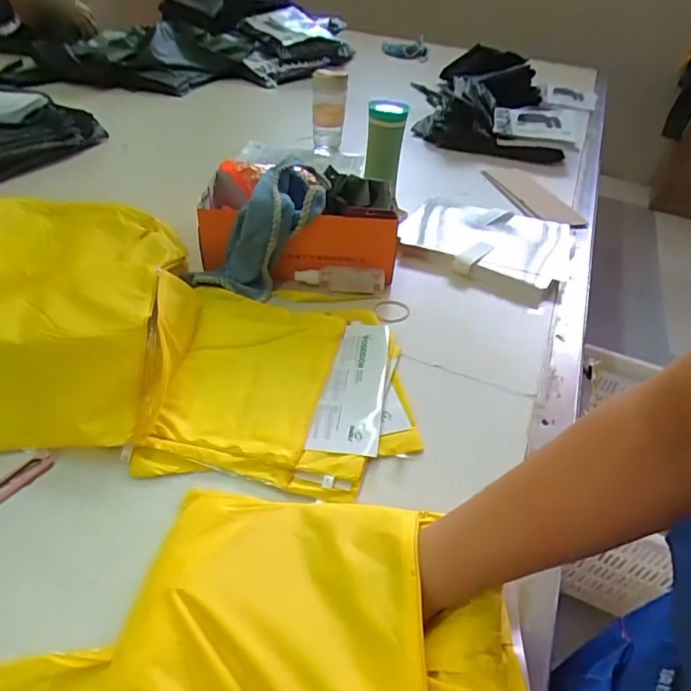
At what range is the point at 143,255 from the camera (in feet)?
2.286

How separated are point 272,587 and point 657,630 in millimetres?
273

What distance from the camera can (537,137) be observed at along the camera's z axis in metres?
1.574

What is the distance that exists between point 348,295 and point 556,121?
4.492 ft

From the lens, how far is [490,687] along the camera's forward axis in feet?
1.076

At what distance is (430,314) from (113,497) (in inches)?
19.89

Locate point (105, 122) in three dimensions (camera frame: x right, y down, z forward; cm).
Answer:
(-74.4, -69.0, 156.8)

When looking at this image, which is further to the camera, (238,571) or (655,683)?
(238,571)

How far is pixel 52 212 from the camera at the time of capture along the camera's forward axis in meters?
0.791

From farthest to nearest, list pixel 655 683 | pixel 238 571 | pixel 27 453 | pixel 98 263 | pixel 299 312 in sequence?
pixel 299 312
pixel 98 263
pixel 27 453
pixel 238 571
pixel 655 683

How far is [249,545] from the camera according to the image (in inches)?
16.40

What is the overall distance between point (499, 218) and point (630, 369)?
78.0 centimetres

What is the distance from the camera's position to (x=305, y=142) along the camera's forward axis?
133.2cm

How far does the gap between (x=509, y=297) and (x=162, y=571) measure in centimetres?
68.4

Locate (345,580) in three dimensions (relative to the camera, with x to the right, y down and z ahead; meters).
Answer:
(0.000, 0.181, 0.388)

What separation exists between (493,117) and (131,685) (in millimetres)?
1816

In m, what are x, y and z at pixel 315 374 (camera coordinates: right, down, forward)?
(-0.037, 0.036, 0.632)

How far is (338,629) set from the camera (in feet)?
1.172

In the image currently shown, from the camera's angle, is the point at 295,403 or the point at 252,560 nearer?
the point at 252,560

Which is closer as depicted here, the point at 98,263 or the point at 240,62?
the point at 98,263

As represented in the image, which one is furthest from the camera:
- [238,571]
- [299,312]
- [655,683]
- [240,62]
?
[240,62]

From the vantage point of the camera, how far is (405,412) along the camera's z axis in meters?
0.611

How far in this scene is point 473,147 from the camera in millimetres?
1500
